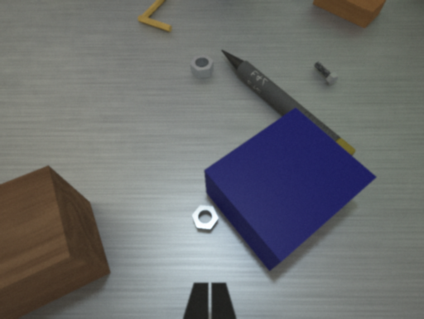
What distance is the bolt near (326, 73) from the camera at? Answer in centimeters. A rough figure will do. Looks like 21 centimeters.
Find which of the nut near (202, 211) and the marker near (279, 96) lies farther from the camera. Probably the marker.
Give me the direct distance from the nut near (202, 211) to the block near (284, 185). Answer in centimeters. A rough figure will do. Roughly 5 centimeters in a straight line.
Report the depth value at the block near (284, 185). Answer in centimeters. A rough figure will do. It's roughly 14 centimeters from the lens.
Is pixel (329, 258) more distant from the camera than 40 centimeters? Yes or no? No
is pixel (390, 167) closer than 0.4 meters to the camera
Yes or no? Yes
